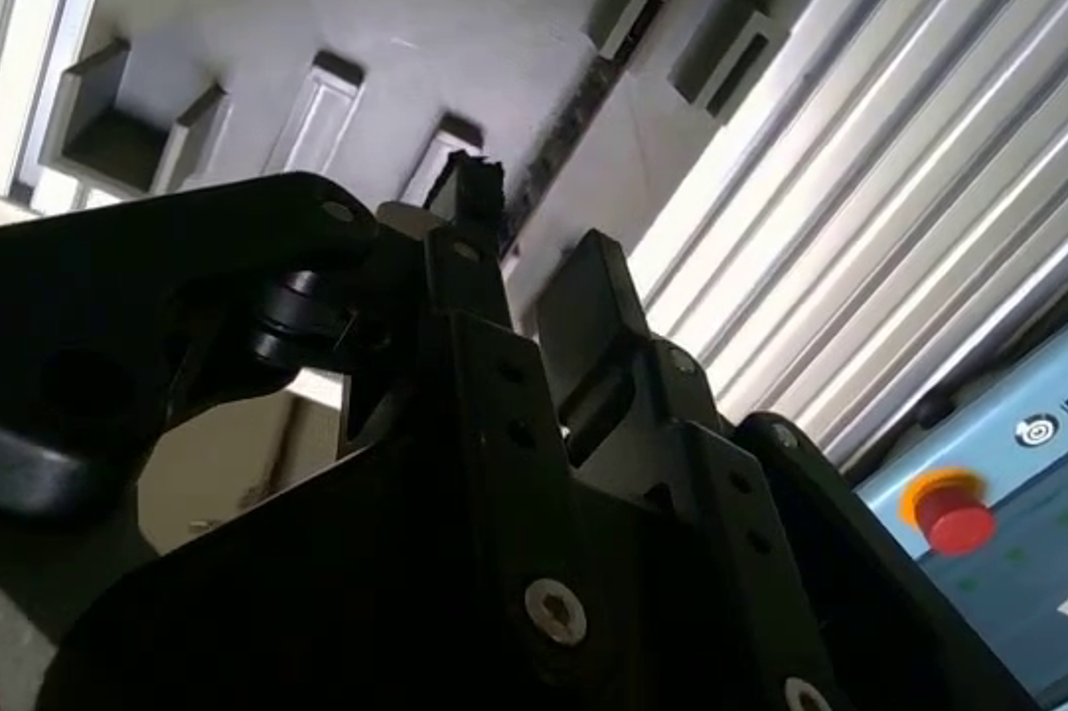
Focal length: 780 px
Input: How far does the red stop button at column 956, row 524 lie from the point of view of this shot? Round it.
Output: In this image, the depth of the red stop button at column 956, row 524 is roughly 32 cm.
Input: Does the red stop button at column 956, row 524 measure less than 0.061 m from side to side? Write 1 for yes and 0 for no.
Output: 1
